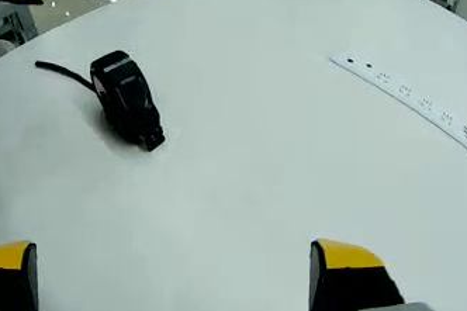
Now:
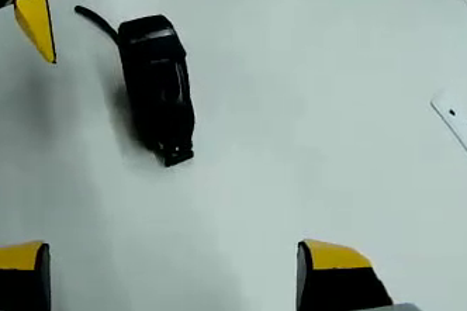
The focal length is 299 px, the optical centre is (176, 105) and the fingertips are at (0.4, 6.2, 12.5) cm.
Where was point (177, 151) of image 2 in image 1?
[153, 138]
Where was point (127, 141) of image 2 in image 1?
[115, 143]
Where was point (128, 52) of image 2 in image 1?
[104, 79]
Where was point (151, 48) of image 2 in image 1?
[120, 72]
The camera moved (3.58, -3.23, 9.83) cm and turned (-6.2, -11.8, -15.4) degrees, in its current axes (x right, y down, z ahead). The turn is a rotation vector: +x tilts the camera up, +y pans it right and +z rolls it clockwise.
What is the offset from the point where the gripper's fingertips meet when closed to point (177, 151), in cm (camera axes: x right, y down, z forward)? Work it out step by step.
Match in image 1: (153, 138)
Lens distortion: small
With the camera's turn undone = (153, 138) rotated by (6.2, 11.8, 15.4) degrees = (210, 107)
Shift in y = 107 - 151 = -44 px
Pixels from centre = 107 - 105 = 2 px
Depth = (focal length * move down - pixels from centre * move ahead) / shift = (299 * (-3.23) - 2 * 9.83) / (-44) = (-965.77 - 19.66) / (-44) = -985.43 / (-44) = 22.4 cm
Right of the camera = (x - centre x) * depth / focal length = (177 - 176) * 22.4 / 299 = 0.1 cm
Down from the camera = (y - centre y) * depth / focal length = (151 - 105) * 22.4 / 299 = 3.4 cm
From the fingertips = (right, down, depth) - fingertips = (0.1, 3.4, 22.4) - (0.4, 6.2, 12.5) = (-0.3, -2.8, 9.9) cm
Between the fingers? no
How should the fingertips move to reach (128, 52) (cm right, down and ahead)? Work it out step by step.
Match in image 1: (104, 79)
Lens distortion: small
With the camera's turn undone = (104, 79) rotated by (6.2, 11.8, 15.4) degrees = (179, 37)
Shift in x = 179 - 128 = 51 px
Pixels from centre = 179 - 176 = 3 px
Depth = (focal length * move right - pixels from centre * move ahead) / shift = (299 * 3.58 - 3 * 9.83) / 51 = (1070.42 - 29.49) / 51 = 1040.93 / 51 = 20.4 cm
Right of the camera = (x - centre x) * depth / focal length = (128 - 176) * 20.4 / 299 = -3.3 cm
Down from the camera = (y - centre y) * depth / focal length = (52 - 105) * 20.4 / 299 = -3.6 cm
From the fingertips = (right, down, depth) - fingertips = (-3.3, -3.6, 20.4) - (0.4, 6.2, 12.5) = (-3.7, -9.8, 7.9) cm
Between the fingers? no
